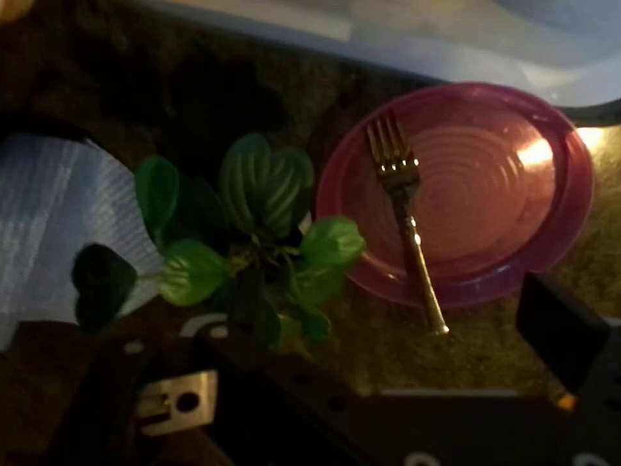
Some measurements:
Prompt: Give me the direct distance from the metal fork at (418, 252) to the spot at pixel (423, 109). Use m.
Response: 0.107 m

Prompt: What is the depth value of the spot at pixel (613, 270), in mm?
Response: 377 mm

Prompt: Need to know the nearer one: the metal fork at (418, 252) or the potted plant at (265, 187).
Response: the potted plant

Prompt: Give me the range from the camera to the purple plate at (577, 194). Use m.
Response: 0.328 m

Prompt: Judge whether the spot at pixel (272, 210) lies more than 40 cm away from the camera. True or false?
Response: false

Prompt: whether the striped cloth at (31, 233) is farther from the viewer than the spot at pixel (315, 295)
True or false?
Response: true

